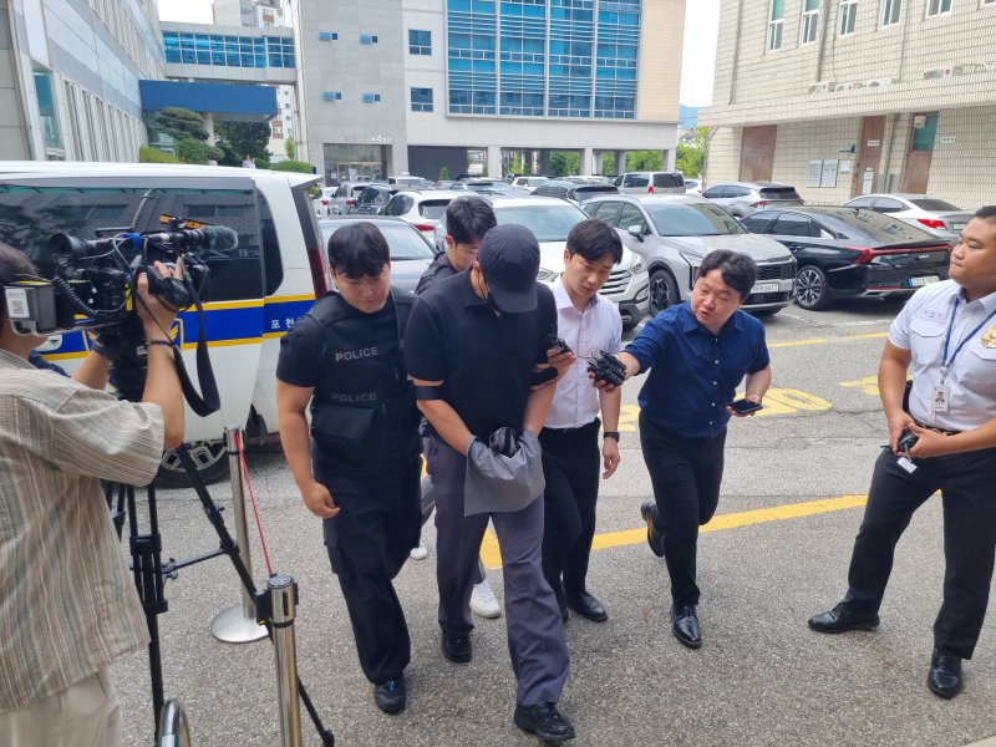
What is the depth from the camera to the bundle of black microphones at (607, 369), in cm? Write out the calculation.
Edges: (588, 369), (625, 369)
Real span parallel to the image plane: about 12.9 cm
Span in the image = 625 - 588 = 37 px
Focal length: about 750 px
Distance from the camera = focal length * real span / span in the image = 750 * 12.9 / 37 = 261.5 cm
